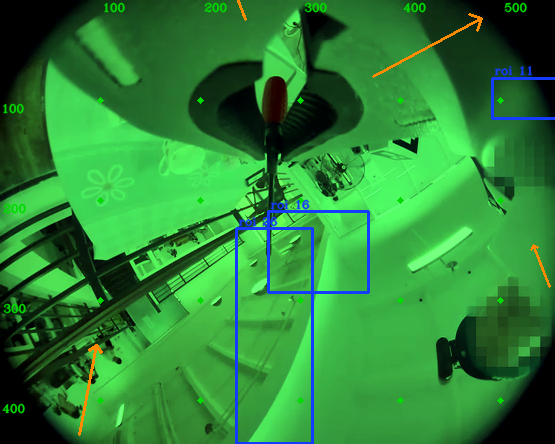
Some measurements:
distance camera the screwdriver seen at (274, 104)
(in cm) 10 centimeters
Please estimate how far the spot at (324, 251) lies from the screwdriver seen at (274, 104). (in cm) 283 centimeters
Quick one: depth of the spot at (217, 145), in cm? 7 centimeters
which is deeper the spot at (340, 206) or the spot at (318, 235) the spot at (318, 235)
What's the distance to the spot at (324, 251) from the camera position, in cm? 264 centimeters
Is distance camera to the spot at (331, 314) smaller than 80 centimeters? no
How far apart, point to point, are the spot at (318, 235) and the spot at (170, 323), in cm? 724 centimeters
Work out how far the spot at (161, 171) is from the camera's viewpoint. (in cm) 27 centimeters
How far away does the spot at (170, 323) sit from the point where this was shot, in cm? 360 centimeters
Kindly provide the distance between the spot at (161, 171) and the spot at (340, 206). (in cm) 361 centimeters
